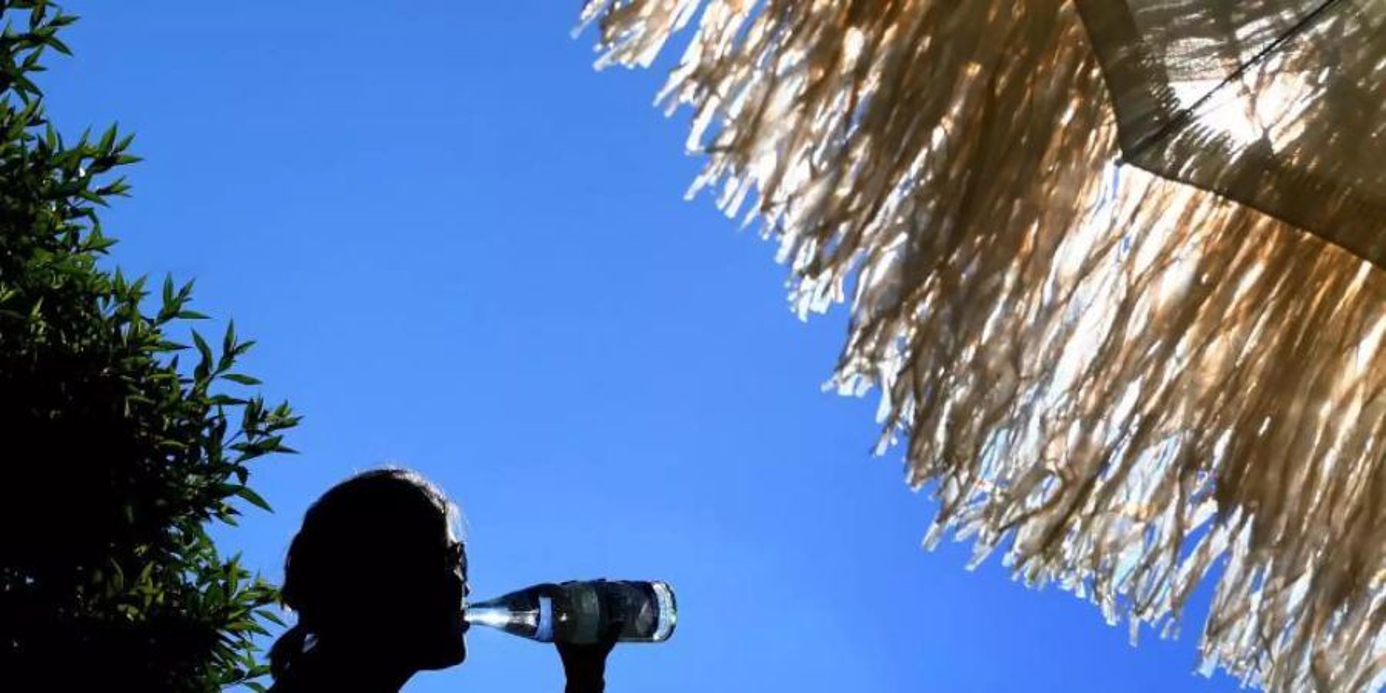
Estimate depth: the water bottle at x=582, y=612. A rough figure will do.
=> The water bottle at x=582, y=612 has a depth from the camera of 2.3 metres.
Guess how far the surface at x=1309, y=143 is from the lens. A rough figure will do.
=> The surface at x=1309, y=143 has a depth from the camera of 1.5 metres.
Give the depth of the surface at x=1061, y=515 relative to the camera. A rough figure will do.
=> The surface at x=1061, y=515 has a depth from the camera of 1.6 metres.
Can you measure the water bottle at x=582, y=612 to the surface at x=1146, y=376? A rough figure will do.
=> The direct distance between the water bottle at x=582, y=612 and the surface at x=1146, y=376 works out to 1.0 metres.
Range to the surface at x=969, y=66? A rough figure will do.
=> Measured from the camera, the surface at x=969, y=66 is 1.5 metres away.
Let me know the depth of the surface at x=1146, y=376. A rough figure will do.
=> The surface at x=1146, y=376 sits 1.5 metres from the camera.
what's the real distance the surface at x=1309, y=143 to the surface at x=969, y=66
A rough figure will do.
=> Taking depth into account, the surface at x=1309, y=143 and the surface at x=969, y=66 are 0.3 metres apart.
